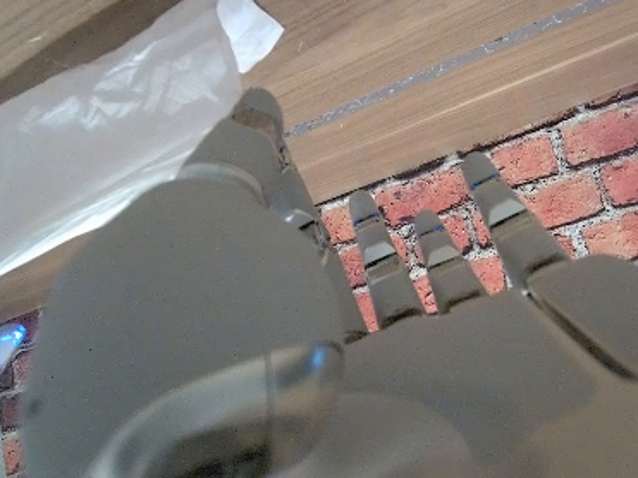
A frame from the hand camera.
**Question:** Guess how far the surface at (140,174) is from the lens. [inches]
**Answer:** 6.6in

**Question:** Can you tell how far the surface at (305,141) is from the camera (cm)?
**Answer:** 39.3cm

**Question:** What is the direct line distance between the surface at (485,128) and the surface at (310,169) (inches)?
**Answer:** 9.7in

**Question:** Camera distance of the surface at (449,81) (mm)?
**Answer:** 347mm

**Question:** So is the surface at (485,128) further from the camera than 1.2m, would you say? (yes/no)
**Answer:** No

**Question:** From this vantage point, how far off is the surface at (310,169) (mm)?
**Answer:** 471mm

